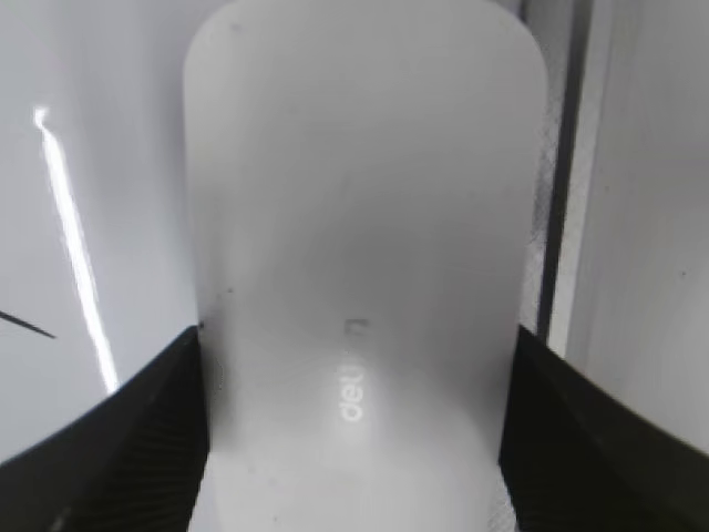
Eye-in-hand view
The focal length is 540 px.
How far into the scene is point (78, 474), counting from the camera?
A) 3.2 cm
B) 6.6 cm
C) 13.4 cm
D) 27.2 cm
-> B
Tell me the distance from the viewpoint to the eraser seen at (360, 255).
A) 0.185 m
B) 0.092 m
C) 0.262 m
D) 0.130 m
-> B
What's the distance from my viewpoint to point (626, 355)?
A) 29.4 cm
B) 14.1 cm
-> B
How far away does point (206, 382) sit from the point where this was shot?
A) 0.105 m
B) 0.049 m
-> A
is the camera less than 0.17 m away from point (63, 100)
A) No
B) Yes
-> B
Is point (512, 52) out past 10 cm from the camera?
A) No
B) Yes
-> A
